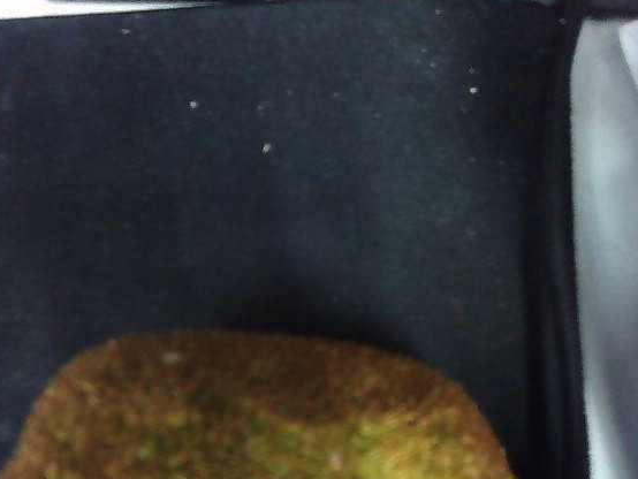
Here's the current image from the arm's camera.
nearer item, point (227, 157) vs point (617, 390)	point (617, 390)
point (172, 108)–the black mat at pixel (303, 168) distance (centimetres)	4
depth to the black mat at pixel (303, 168) (centimetres)	13
point (252, 199) z-depth (centimetres)	13
Distance (point (372, 14), point (252, 199)) (centimetres)	6
camera depth of point (352, 35) (centimetres)	13
point (617, 390) → point (418, 104) length (centimetres)	8
depth reading for point (172, 108) (centimetres)	13
